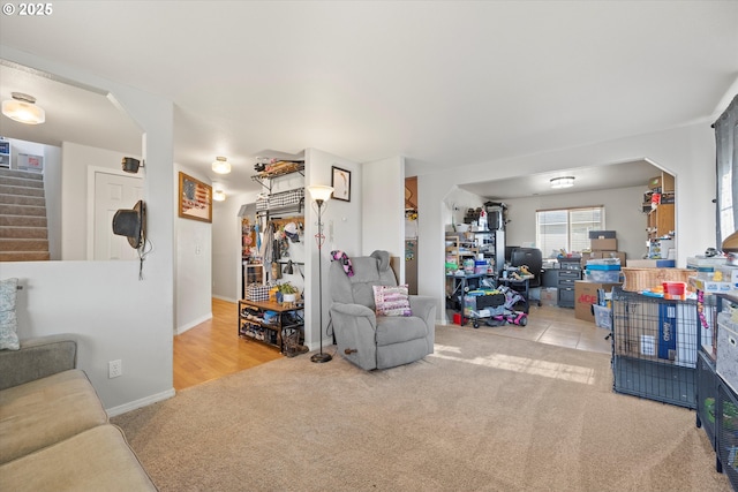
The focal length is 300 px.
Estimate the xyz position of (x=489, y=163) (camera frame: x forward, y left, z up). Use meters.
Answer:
(4.32, -1.71, 1.18)

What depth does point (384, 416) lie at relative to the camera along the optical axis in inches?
84.4

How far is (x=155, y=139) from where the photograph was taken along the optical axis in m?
2.39

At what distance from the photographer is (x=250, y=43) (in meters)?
1.78

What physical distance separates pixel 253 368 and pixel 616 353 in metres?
3.31

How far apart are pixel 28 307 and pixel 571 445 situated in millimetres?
3418

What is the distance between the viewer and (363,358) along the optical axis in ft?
9.29

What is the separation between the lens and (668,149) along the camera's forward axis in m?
3.10

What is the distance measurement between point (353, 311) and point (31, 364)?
208cm

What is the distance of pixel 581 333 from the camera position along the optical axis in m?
4.18

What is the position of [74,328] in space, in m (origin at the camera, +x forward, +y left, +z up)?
(2.03, 1.97, -0.56)

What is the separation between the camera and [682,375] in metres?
2.37

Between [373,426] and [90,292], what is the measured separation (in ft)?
7.02

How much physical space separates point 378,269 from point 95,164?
356cm

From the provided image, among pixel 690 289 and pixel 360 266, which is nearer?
pixel 690 289

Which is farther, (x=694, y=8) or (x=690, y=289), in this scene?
(x=690, y=289)

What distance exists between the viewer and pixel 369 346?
281 centimetres

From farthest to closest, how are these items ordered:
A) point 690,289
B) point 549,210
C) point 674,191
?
point 549,210 > point 674,191 > point 690,289

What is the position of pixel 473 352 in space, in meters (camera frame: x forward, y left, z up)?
(3.46, -1.19, -1.21)

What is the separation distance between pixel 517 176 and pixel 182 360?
466 centimetres

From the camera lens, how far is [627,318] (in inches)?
99.4

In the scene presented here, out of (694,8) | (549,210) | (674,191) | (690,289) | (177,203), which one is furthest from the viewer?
(549,210)
